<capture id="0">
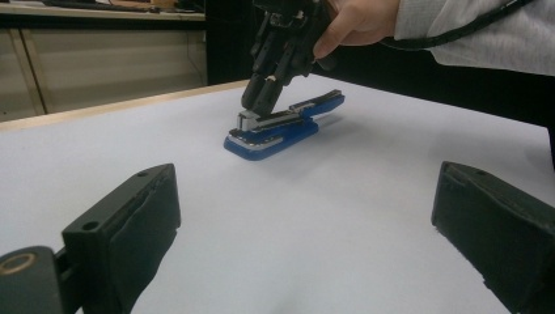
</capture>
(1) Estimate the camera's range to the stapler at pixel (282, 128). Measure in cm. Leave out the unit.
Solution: 35.0
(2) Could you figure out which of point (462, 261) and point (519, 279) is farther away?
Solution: point (462, 261)
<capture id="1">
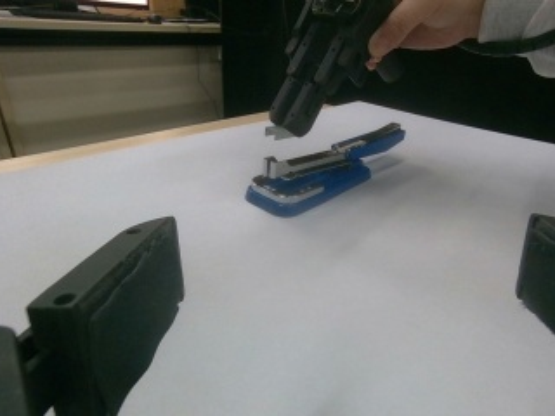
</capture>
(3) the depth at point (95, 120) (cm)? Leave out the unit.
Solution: 160.1
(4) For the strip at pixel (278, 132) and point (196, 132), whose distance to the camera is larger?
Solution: point (196, 132)
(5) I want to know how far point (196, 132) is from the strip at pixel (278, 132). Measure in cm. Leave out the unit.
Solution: 22.9
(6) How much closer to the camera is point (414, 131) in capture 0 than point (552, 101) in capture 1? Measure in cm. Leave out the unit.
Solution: 24.4
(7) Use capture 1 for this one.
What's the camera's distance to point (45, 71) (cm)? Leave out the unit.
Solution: 143.8
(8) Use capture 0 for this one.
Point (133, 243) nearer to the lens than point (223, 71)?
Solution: Yep
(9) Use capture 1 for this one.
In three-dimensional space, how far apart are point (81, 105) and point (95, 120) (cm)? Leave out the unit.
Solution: 7.7
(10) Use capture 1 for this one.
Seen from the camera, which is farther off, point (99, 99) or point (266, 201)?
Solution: point (99, 99)
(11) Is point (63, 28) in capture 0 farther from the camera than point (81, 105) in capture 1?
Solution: Nope
